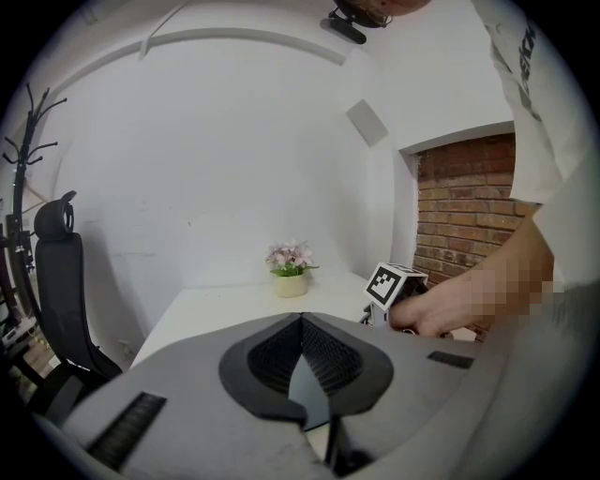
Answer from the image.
Q1. Give the 3D distance separating the surface at [394, 258] and the surface at [196, 333]. Answer in inches. Digits only.
A1. 33.4

Q2. Of the surface at [399, 326] and the surface at [394, 258], which lies nearer to the camera?
A2. surface at [399, 326]

Q3. The surface at [229, 324] is how far from the camera, in inches? Digits only.
A3. 12.8

Q4. How far into the scene is the surface at [284, 135], counting from the camera, in inches? Digits only.
A4. 21.7

Q5. For this image, determine the depth of the surface at [196, 333]. Answer in inches. Digits only.
A5. 10.7

Q6. Quick one: depth of the surface at [217, 137], in inches? Digits only.
A6. 18.0

